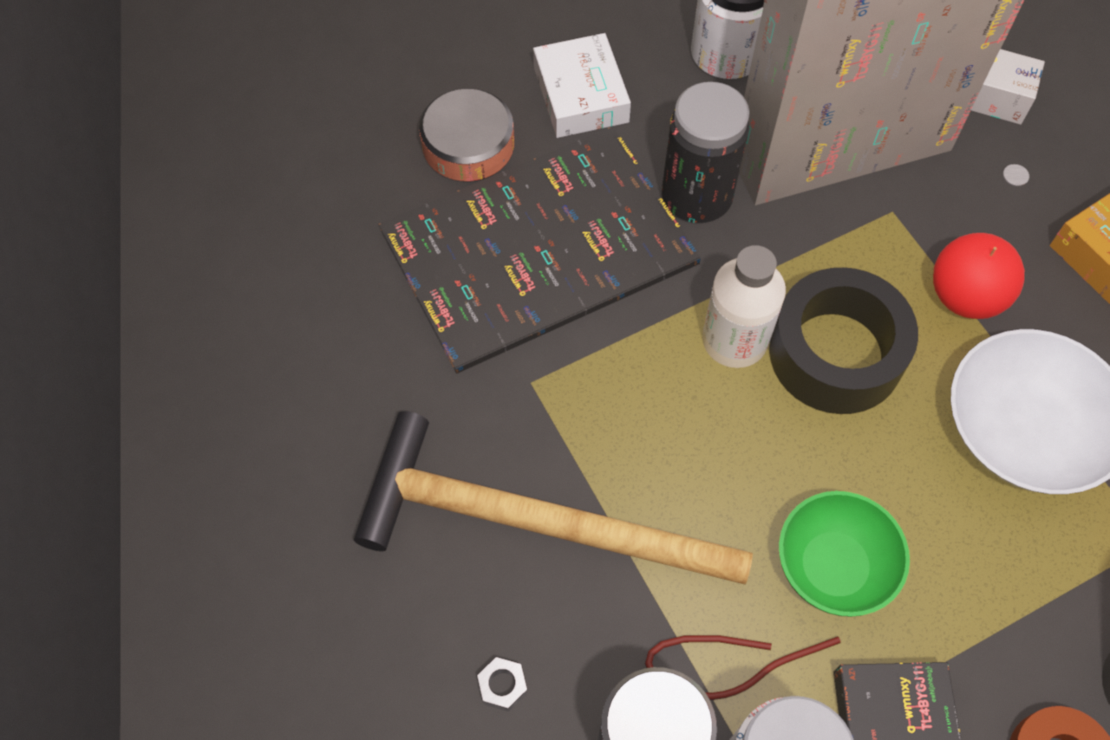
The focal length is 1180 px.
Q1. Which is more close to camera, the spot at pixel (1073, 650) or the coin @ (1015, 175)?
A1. the spot at pixel (1073, 650)

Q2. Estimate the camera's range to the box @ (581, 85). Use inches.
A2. 42.9 inches

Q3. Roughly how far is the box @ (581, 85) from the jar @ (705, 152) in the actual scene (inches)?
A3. 7.2 inches

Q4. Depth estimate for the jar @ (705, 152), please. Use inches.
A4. 37.9 inches

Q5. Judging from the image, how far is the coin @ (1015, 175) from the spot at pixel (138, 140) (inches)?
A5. 31.9 inches

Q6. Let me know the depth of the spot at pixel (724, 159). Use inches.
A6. 38.2 inches

